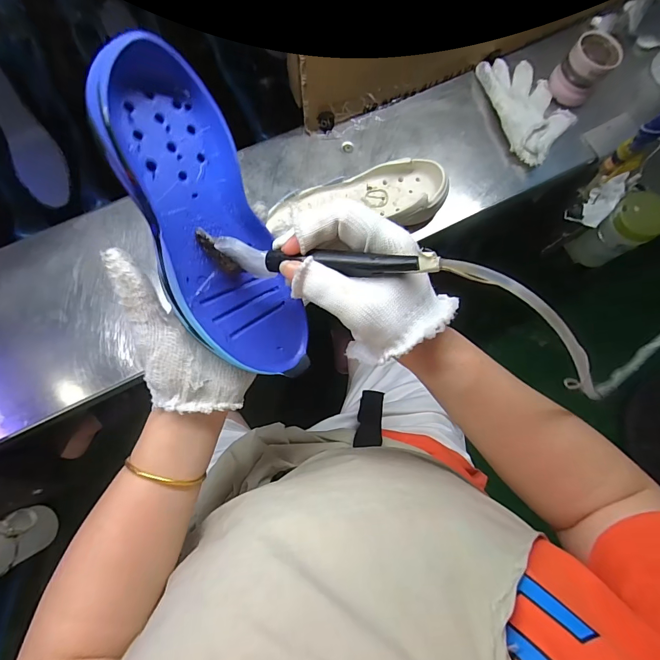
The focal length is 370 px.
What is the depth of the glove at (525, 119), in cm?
56.3
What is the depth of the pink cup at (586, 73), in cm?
54.2
